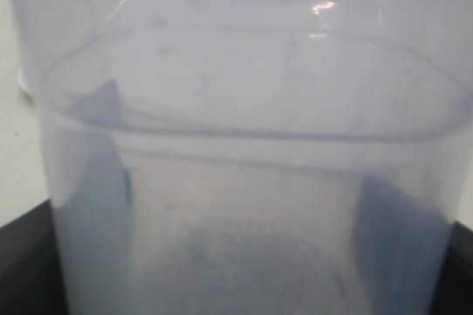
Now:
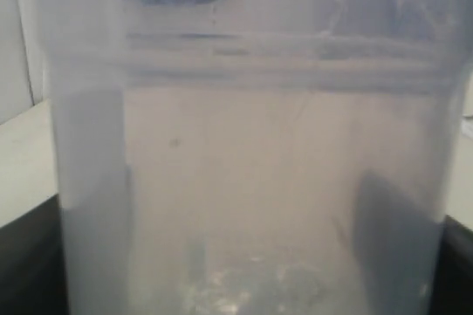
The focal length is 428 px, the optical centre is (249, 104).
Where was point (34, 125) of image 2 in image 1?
out of view
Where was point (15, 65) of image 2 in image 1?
out of view
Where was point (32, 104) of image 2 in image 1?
out of view
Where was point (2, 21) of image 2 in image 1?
out of view
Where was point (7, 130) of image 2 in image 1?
out of view
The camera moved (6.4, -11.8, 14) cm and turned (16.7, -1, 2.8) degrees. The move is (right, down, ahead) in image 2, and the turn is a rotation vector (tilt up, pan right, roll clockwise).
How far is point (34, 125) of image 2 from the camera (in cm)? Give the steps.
Match in image 1: out of view, so can't triangulate
Depth ≈ 54.3 cm
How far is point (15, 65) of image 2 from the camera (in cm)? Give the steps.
Match in image 1: out of view, so can't triangulate
Depth ≈ 57.7 cm
